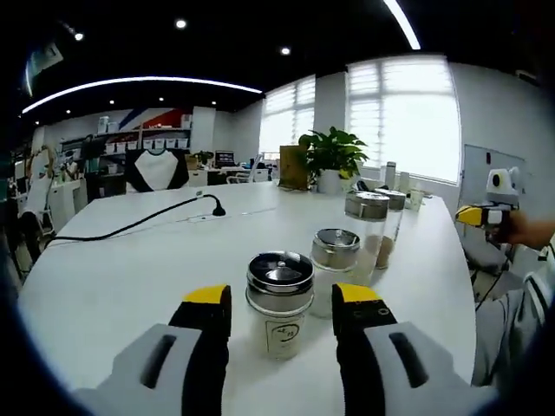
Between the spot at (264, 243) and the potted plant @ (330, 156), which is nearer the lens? The spot at (264, 243)
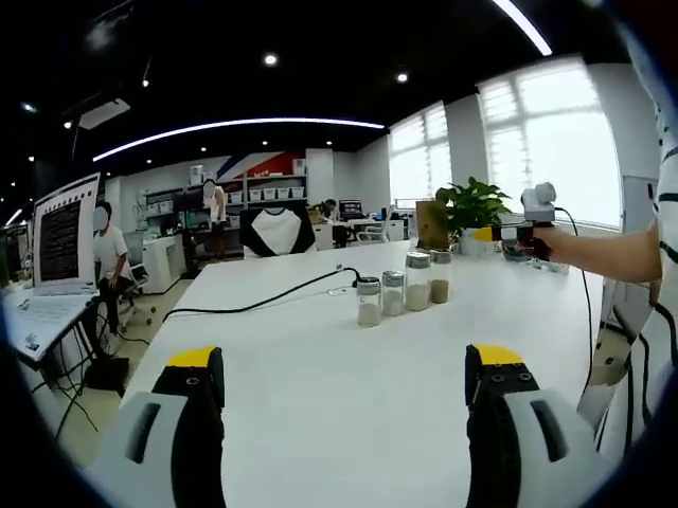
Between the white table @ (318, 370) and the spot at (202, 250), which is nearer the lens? The white table @ (318, 370)
